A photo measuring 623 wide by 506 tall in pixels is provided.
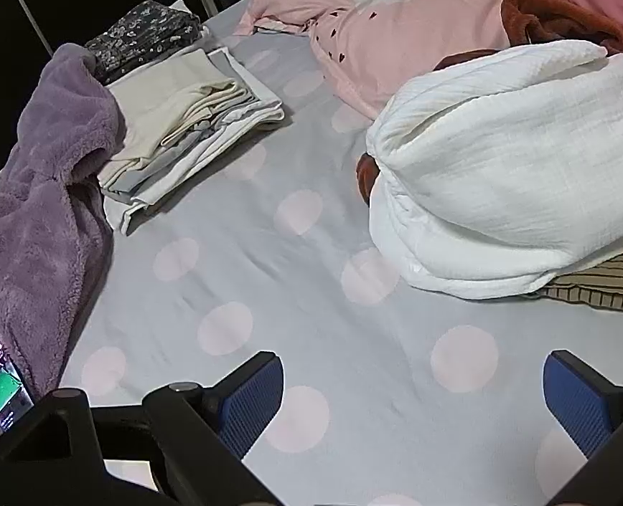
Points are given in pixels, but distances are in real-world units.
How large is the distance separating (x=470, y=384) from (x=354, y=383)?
113 millimetres

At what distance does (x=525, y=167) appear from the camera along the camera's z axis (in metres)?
0.421

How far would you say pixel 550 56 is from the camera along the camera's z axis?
1.403 feet

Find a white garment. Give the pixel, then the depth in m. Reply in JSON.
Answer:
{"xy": [547, 171], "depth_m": 0.416}

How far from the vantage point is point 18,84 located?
67.19 inches

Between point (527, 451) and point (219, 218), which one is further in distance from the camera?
point (219, 218)

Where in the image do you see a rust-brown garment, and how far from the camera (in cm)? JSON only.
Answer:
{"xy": [558, 21], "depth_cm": 57.2}

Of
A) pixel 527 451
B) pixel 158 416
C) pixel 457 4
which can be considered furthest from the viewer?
pixel 457 4

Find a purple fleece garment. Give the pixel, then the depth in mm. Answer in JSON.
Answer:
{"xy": [34, 214], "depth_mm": 709}

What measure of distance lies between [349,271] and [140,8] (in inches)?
31.27

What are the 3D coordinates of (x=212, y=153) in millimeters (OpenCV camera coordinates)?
(-146, -142, 763)

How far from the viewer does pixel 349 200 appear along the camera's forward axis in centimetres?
66.5

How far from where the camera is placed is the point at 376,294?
570mm

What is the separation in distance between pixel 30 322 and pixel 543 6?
775 mm

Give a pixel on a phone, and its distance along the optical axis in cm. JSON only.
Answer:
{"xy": [1, 379], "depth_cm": 61.3}

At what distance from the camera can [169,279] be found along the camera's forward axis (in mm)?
687

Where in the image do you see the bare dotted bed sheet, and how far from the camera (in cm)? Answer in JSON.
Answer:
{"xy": [299, 286], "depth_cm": 61.0}

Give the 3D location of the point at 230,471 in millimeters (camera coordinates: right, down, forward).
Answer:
(-13, 32, 75)

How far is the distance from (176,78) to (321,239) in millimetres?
385

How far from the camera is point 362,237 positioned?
624 mm

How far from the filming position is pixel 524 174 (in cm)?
42.2

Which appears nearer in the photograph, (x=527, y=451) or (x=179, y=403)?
(x=179, y=403)
